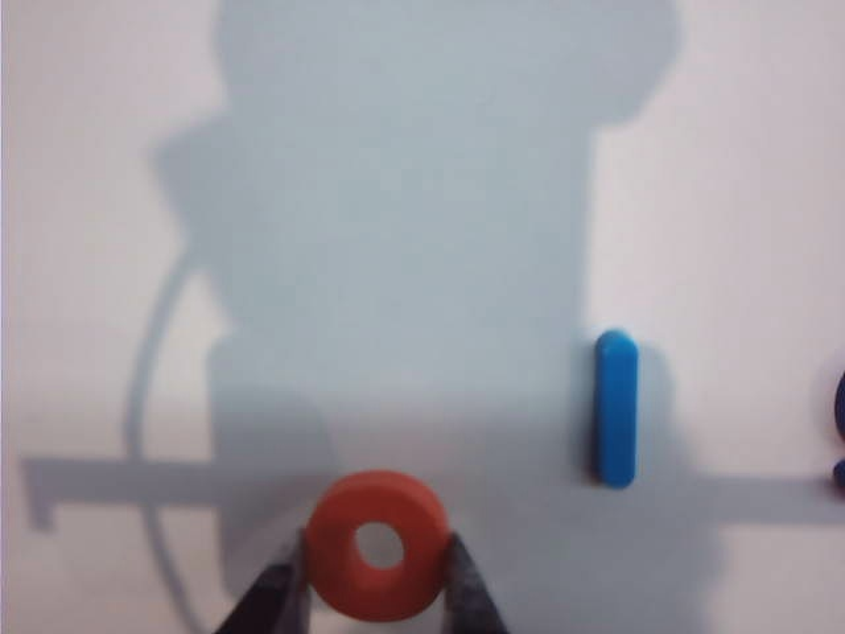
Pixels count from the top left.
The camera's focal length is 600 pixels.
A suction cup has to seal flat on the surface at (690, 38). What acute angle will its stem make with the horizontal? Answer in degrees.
About 90 deg
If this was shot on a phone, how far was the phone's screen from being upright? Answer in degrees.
About 77 deg
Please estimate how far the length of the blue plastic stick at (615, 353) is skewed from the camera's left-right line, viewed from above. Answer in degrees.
About 87 deg
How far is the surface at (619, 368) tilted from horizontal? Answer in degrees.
About 5 deg
